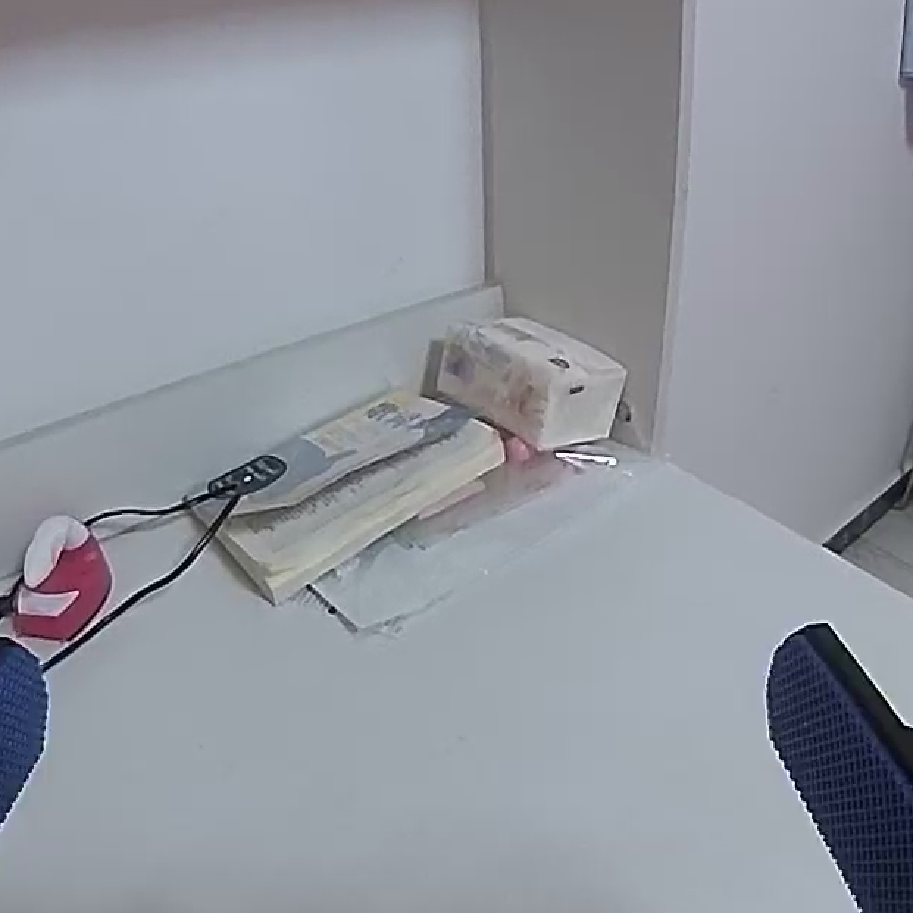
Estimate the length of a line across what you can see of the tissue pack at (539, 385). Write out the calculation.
Physical size ≈ 15.9 cm
Edges: (441, 335), (612, 423)
Size in pixels = √((612 - 441)² + (423 - 335)²) = 192 px
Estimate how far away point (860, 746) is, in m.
0.084
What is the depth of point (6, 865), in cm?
40.8
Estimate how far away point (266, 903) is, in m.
0.396
